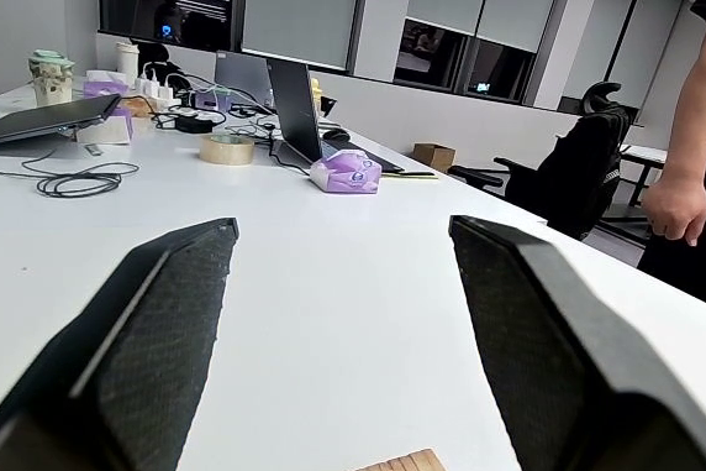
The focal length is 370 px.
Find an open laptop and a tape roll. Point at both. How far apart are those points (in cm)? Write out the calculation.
Open laptop: pixel (293, 110), depth ≈ 94.3 cm
Tape roll: pixel (225, 147), depth ≈ 77.1 cm
Difference in the image plane ≈ 17.0 cm
Depth difference = 94.3 - 77.1 = 17.2 cm
Straight-line distance = sqrt(difference in the image plane^2 + depth difference^2) = sqrt(17.0^2 + 17.2^2) = 24.2 cm
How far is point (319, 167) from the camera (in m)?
0.728
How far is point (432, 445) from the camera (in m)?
0.243
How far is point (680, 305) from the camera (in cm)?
49.9
